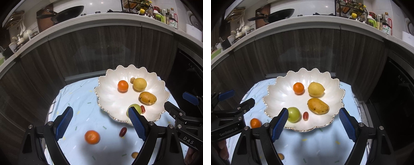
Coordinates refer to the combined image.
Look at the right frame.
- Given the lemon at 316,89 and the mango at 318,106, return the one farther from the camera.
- The lemon
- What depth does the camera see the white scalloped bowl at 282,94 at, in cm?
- 31.7cm
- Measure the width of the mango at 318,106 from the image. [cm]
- 4.8cm
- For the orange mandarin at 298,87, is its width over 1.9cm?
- Yep
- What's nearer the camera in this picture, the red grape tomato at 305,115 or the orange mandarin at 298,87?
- The red grape tomato
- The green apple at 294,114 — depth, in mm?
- 214mm
